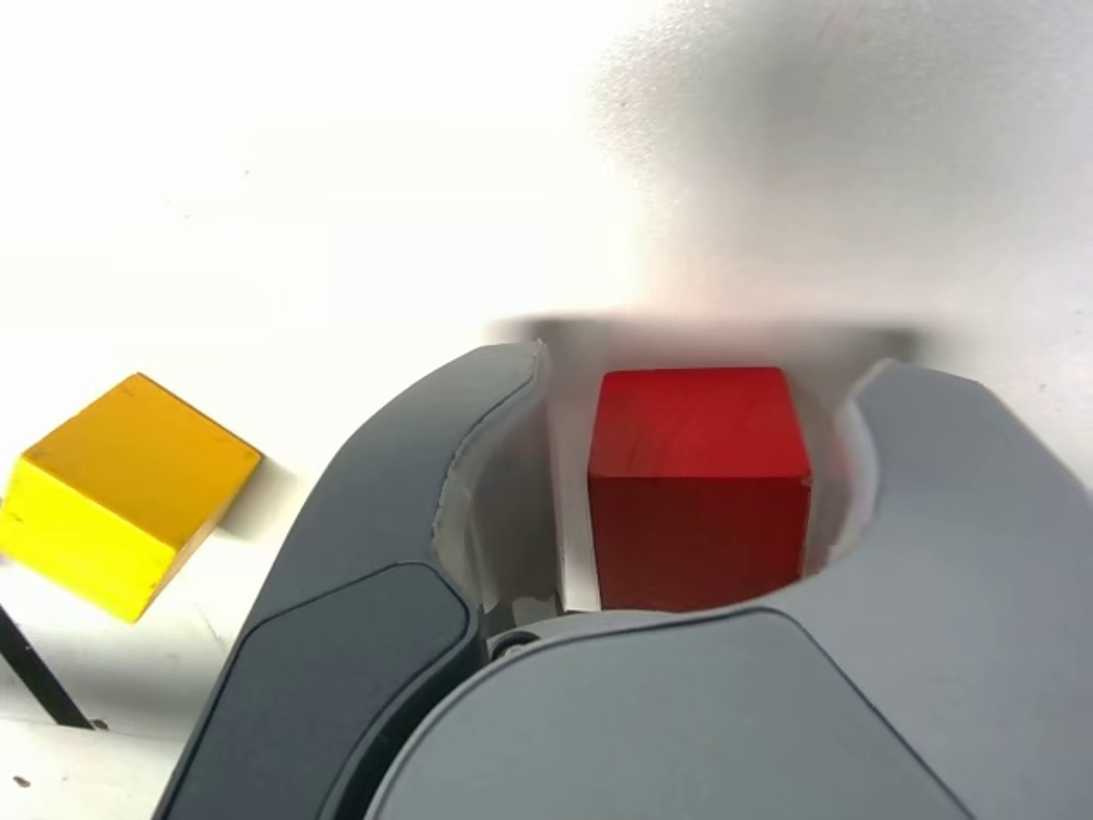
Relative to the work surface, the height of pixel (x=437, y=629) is ninety-four millimetres.
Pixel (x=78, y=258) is zero millimetres above the work surface.
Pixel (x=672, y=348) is zero millimetres above the work surface.
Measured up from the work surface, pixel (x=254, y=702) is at one hundred four millimetres.
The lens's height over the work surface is one hundred thirty-seven millimetres.
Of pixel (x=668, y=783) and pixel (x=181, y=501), pixel (x=668, y=783) is higher.
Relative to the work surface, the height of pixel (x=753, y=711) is one hundred two millimetres.
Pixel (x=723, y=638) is ninety-five millimetres above the work surface.
